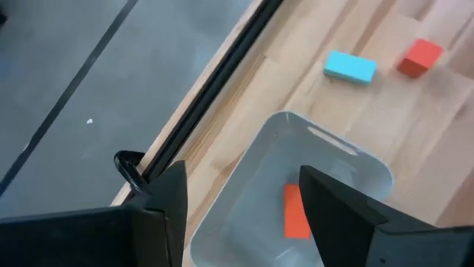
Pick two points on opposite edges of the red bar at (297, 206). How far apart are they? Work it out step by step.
Physical span ≈ 6.2 cm
Edges: (297, 184), (297, 238)
Span in pixels = 238 - 184 = 54 px
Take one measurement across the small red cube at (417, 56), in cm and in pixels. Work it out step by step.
Physical span ≈ 3.2 cm
Edges: (408, 50), (431, 67)
Span in pixels = √((431 - 408)² + (67 - 50)²) = 29 px
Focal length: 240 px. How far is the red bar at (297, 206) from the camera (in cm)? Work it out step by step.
Distance from the camera = focal length × physical span / span in pixels = 240 × 6.2 / 54 = 27.6 cm
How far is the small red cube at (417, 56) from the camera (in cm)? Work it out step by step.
Distance from the camera = focal length × physical span / span in pixels = 240 × 3.2 / 29 = 26.5 cm
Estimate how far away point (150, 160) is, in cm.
36.0
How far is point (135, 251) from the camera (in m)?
0.041
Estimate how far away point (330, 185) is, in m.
0.083
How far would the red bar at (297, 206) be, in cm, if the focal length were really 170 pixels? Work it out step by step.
Distance from the camera = focal length × physical span / span in pixels = 170 × 6.2 / 54 = 19.5 cm
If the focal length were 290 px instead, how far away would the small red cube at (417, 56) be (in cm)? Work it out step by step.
Distance from the camera = focal length × physical span / span in pixels = 290 × 3.2 / 29 = 32.0 cm
